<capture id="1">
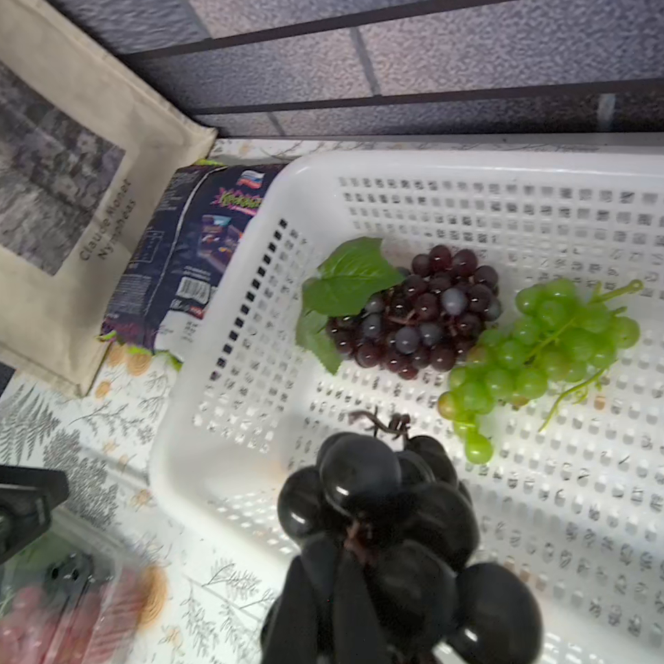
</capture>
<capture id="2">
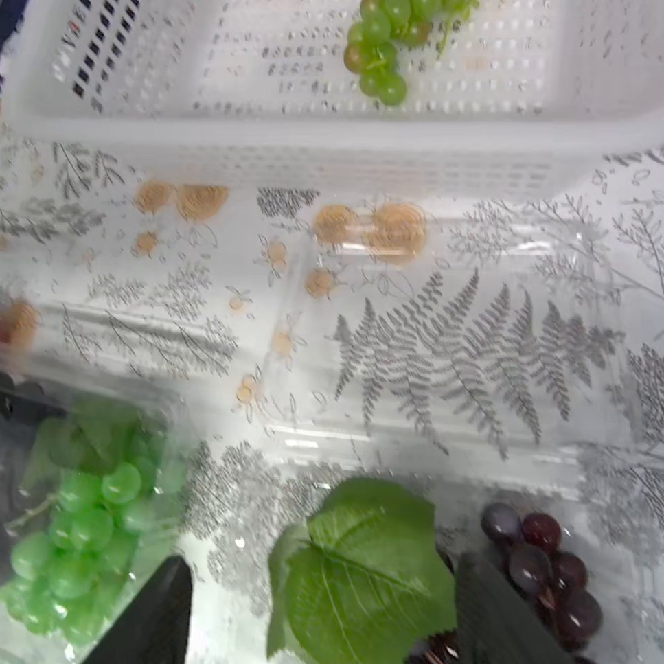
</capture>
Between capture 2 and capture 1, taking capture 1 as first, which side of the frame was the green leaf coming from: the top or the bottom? The top
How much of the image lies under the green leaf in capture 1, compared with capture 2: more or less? More
